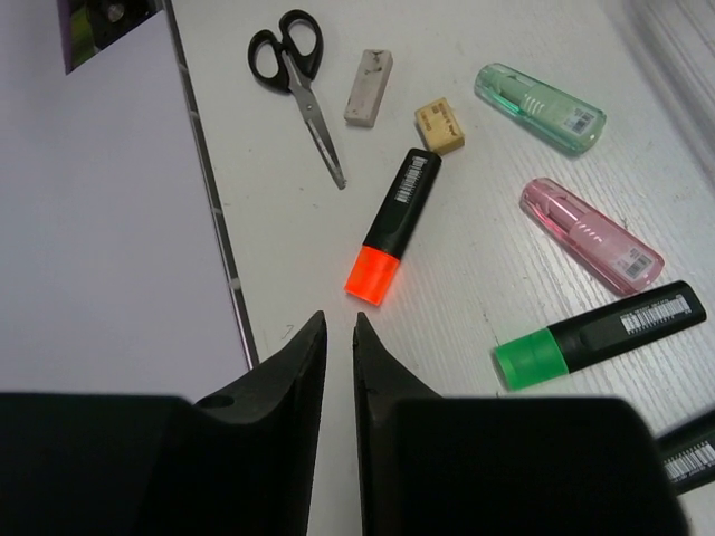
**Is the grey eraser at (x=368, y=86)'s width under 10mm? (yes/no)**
no

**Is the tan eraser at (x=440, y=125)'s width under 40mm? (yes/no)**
yes

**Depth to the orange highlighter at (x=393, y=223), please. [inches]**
The camera is 11.0in from the orange highlighter at (x=393, y=223).

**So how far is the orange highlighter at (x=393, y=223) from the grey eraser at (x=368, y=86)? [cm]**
Roughly 10.6cm.

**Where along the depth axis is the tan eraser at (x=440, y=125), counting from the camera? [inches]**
I'd estimate 11.1in.

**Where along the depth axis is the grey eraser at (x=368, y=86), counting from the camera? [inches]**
12.1in.

